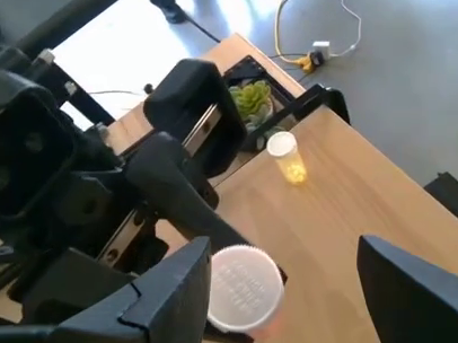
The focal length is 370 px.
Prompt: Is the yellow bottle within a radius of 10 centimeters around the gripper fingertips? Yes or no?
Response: no

